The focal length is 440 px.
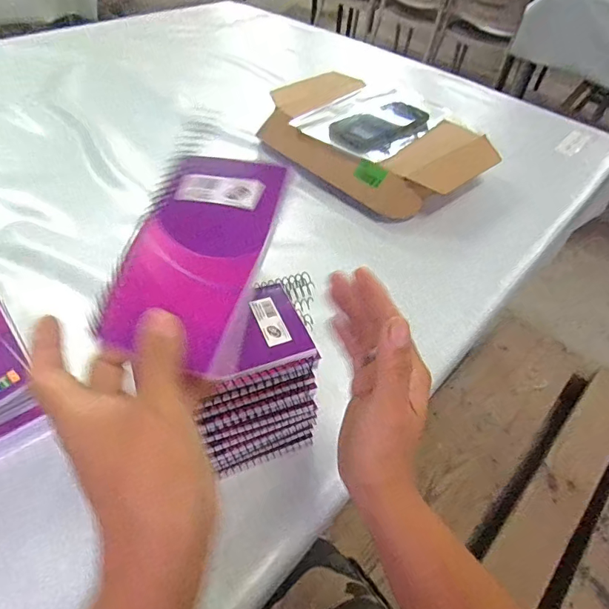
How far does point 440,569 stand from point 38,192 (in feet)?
2.392

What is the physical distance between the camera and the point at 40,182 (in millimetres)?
698

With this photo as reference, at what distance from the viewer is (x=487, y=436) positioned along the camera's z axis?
1.139 metres

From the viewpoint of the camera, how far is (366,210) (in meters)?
0.676

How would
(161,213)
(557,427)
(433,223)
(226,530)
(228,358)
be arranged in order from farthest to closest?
(557,427) → (433,223) → (226,530) → (161,213) → (228,358)

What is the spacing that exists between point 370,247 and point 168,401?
47.6 centimetres

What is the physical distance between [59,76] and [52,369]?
99.9 centimetres

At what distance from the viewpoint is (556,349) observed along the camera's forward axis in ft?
4.314

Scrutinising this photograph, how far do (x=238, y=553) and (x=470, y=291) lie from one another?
41.3cm

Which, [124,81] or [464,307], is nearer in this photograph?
[464,307]

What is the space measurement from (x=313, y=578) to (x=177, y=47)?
3.949ft

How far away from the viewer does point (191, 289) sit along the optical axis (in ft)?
0.779

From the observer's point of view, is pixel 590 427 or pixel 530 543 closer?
pixel 530 543

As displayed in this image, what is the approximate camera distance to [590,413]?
1222 mm

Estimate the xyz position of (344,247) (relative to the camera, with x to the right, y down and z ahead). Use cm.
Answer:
(5.6, -8.0, 62.8)

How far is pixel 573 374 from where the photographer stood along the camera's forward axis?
128.5cm

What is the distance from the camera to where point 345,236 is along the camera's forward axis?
0.644 metres

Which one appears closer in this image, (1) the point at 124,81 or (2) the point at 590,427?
(1) the point at 124,81

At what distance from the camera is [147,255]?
0.252 m

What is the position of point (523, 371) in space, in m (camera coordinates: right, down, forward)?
(0.630, 0.193, 1.274)

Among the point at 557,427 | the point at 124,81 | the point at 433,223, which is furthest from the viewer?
the point at 557,427

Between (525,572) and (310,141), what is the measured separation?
40.35 inches

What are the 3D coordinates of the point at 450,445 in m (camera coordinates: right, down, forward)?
(0.362, 0.351, 1.101)
